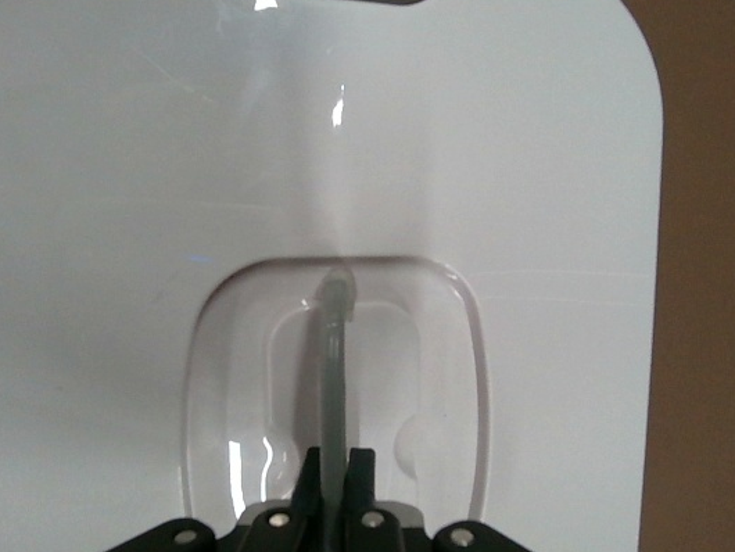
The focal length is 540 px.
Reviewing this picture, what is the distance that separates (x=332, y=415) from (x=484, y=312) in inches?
2.73

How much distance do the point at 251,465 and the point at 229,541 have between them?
67 millimetres

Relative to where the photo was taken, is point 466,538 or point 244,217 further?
point 244,217

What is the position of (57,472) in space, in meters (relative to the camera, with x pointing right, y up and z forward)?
(-0.105, -0.066, 0.179)

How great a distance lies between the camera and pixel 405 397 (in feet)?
0.633

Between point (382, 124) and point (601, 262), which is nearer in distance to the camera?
point (382, 124)

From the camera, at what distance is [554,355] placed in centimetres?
20.6

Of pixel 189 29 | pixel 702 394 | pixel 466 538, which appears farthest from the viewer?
pixel 702 394

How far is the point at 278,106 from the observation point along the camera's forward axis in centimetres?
17.3

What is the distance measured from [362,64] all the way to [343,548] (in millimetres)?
142

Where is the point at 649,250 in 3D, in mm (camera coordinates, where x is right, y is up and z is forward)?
(112, 10, 211)

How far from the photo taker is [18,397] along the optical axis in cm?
17.5

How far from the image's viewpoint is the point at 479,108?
18.4cm

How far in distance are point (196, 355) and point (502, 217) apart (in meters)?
0.116

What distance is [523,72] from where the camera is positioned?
0.185 metres

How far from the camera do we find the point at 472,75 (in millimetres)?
182

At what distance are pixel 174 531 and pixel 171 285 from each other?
8.4 centimetres

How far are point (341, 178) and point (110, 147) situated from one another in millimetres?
73

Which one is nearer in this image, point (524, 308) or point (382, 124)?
point (382, 124)

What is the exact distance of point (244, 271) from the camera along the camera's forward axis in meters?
0.178

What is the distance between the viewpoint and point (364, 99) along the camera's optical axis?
0.581 feet

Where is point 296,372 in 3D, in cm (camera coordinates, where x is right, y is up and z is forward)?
(-2.4, -3.3, 18.3)

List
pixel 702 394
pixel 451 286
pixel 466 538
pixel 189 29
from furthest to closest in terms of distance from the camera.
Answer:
1. pixel 702 394
2. pixel 451 286
3. pixel 189 29
4. pixel 466 538
